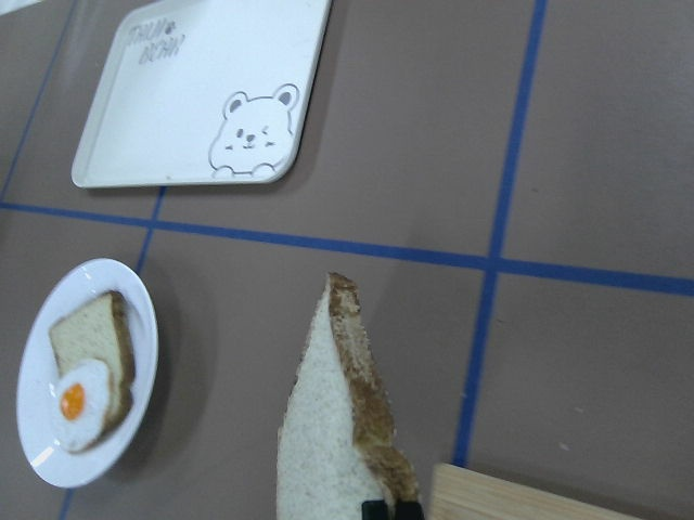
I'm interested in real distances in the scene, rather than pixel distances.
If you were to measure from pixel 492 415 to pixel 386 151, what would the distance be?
0.22m

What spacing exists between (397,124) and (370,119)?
0.03m

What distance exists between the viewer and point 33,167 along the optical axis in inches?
27.73

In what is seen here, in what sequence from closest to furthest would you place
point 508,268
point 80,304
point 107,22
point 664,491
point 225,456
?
1. point 664,491
2. point 508,268
3. point 225,456
4. point 80,304
5. point 107,22

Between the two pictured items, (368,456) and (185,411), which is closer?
(368,456)

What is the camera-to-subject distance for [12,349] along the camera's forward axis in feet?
2.04

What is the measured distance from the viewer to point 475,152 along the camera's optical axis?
0.37 m

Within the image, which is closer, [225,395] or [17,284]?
[225,395]

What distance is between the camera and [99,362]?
0.47 metres

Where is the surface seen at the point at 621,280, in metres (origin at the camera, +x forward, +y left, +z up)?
(0.298, -0.164, -0.013)

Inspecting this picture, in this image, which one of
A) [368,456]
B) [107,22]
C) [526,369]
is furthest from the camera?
[107,22]

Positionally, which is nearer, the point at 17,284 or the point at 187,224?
the point at 187,224

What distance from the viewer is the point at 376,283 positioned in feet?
1.25

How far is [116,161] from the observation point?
1.947 feet

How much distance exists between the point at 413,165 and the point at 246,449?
264 millimetres

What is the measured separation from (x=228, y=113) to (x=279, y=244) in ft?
0.54

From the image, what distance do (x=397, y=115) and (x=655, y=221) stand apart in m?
0.21

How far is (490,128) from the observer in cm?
36.8

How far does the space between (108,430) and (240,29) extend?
423 millimetres

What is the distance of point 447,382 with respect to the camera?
332 millimetres

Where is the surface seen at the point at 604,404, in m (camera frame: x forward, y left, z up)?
(0.285, -0.147, -0.084)

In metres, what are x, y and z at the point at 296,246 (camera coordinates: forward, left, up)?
(0.433, 0.044, 0.010)

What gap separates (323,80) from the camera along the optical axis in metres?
0.47
